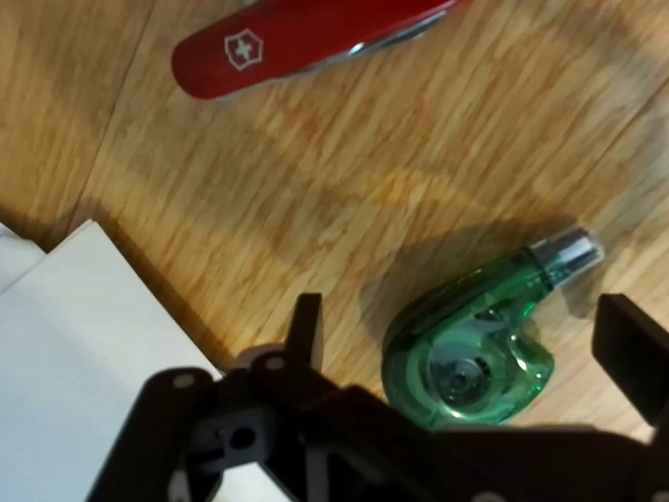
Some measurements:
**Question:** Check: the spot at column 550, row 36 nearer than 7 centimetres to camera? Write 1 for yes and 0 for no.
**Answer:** 0

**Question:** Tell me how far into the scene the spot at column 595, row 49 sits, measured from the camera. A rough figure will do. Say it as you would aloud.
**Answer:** Fourteen centimetres

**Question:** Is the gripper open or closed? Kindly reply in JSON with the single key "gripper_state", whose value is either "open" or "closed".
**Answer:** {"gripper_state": "open"}

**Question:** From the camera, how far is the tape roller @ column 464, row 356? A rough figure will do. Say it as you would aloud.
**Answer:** Sixteen centimetres

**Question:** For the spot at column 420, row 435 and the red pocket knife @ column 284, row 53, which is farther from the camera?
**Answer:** The red pocket knife @ column 284, row 53

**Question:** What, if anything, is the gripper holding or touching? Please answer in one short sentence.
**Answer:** The gripper does not appear to be holding or touching anything.

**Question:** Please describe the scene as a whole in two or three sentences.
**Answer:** The photo shows a wooden surface with a red pocket knife at the top, partly out of view, and a translucent green tape dispenser at the lower right. White, paper-like material lies on the left. Black gripper parts are visible along the bottom and right edges.

